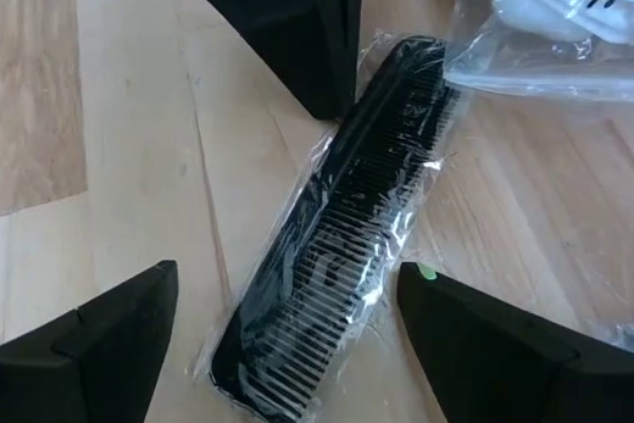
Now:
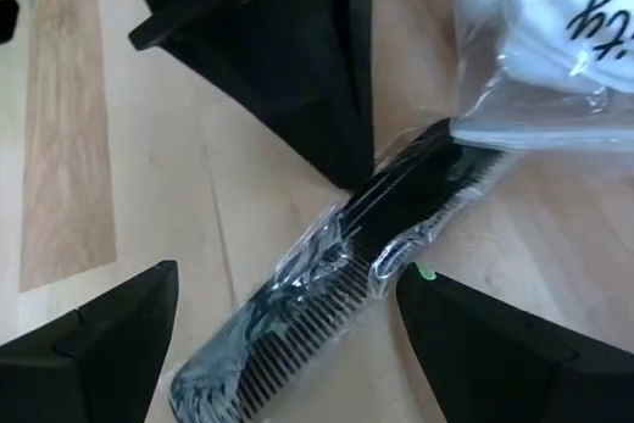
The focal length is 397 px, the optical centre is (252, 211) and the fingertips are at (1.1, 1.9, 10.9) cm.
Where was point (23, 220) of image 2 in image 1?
out of view
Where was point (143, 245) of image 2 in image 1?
[117, 177]
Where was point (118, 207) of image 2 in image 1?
[90, 135]
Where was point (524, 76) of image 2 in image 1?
[516, 20]
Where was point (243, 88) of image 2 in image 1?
out of view
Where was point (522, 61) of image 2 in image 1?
[516, 5]
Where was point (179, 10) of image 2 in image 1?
out of view
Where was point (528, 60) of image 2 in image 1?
[522, 3]
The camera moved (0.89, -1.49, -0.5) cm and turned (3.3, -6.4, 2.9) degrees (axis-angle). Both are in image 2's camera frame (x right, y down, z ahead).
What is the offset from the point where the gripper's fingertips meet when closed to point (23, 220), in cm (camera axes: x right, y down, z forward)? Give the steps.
Same point in image 1: out of view, so can't triangulate
Estimated depth ≈ 17.0 cm
Right of the camera = (x - centre x) · depth / focal length = (23 - 252) · 17.0 / 397 = -9.8 cm
Down from the camera = (y - centre y) · depth / focal length = (220 - 211) · 17.0 / 397 = 0.4 cm
From the fingertips = (right, down, depth) - fingertips = (-9.8, 0.4, 17.0) - (1.1, 1.9, 10.9) = (-10.9, -1.5, 6.1) cm
Would closing now pinch that exact spot? no
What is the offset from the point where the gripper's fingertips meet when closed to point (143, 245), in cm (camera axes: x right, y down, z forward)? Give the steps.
Same point in image 1: (117, 177)
Lens distortion: small
With the camera's turn undone = (117, 177) rotated by (-3.3, 6.4, -2.9) degrees = (164, 206)
Parallax in y = 206 - 245 = -39 px
Pixels from centre = 206 - 211 = -5 px
Depth = (focal length · move down - pixels from centre · move ahead) / parallax = (397 · (-1.49) - (-5) · (-0.5)) / (-39) = (-591.53 - 2.5) / (-39) = -594.03 / (-39) = 15.2 cm
Right of the camera = (x - centre x) · depth / focal length = (143 - 252) · 15.2 / 397 = -4.2 cm
Down from the camera = (y - centre y) · depth / focal length = (245 - 211) · 15.2 / 397 = 1.3 cm
From the fingertips = (right, down, depth) - fingertips = (-4.2, 1.3, 15.2) - (1.1, 1.9, 10.9) = (-5.3, -0.6, 4.3) cm
Would closing now pinch that exact spot? no
